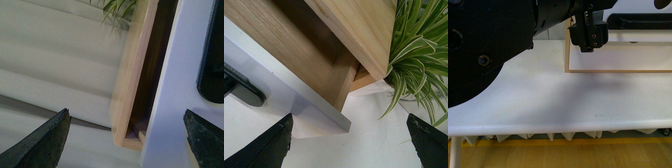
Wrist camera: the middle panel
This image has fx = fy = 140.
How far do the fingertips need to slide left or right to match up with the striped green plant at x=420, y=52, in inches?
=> The arm's lateral step to align the jaws with the striped green plant at x=420, y=52 is 5.3 in to the right.
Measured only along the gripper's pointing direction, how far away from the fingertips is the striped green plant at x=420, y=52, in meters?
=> For the fingertips to be even with the striped green plant at x=420, y=52, the arm must advance 0.157 m.
